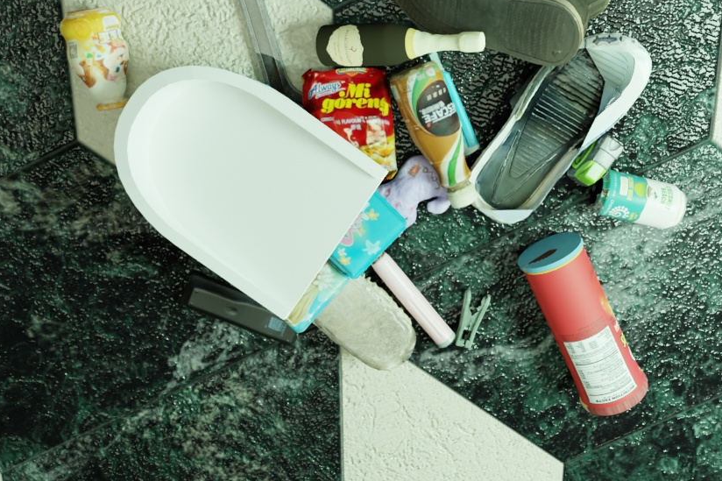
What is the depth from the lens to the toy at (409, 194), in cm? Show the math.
Opposite edges: (402, 164), (444, 212)
Physical span parallel to the image plane ≈ 7.5 cm
Apparent span = √((444 − 402)² + (212 − 164)²) = 64 px
Focal length ≈ 800 px
Distance = focal length × physical span / apparent span = 800 × 7.5 / 64 = 93.8 cm
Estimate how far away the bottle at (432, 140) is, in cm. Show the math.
Opposite edges: (411, 67), (464, 207)
Physical span parallel to the image plane ≈ 16.9 cm
Apparent span = √((464 − 411)² + (207 − 67)²) = 150 px
Distance = focal length × physical span / apparent span = 800 × 16.9 / 150 = 90.1 cm
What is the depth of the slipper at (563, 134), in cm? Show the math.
Opposite edges: (634, 38), (475, 207)
Physical span parallel to the image plane ≈ 26.5 cm
Apparent span = √((634 − 475)² + (207 − 38)²) = 232 px
Distance = focal length × physical span / apparent span = 800 × 26.5 / 232 = 91.4 cm
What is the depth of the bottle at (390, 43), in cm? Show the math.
Opposite edges: (316, 45), (485, 45)
Physical span parallel to the image plane ≈ 18.0 cm
Apparent span = 485 − 316 = 169 px
Distance = focal length × physical span / apparent span = 800 × 18.0 / 169 = 85.2 cm
